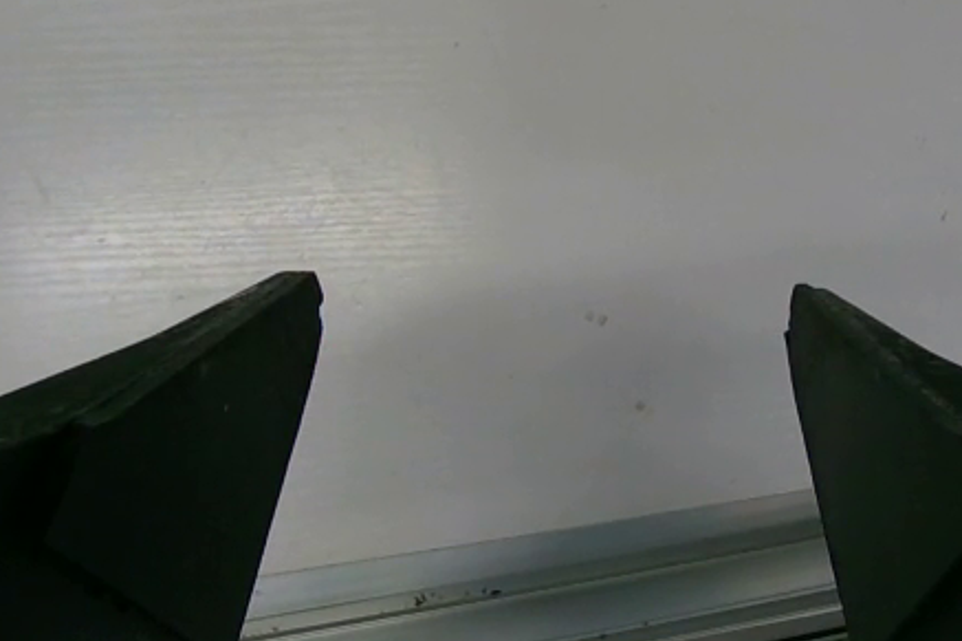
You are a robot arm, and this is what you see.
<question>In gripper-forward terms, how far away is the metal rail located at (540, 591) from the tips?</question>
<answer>The metal rail located at (540, 591) is 1.8 cm ahead.</answer>
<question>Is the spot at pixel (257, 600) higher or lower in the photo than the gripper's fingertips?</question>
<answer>The spot at pixel (257, 600) is lower in the photo.</answer>
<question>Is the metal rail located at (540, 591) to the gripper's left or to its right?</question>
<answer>For the metal rail located at (540, 591), it's left.</answer>
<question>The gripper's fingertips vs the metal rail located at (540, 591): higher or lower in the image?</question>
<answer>The gripper's fingertips are higher in the image.</answer>
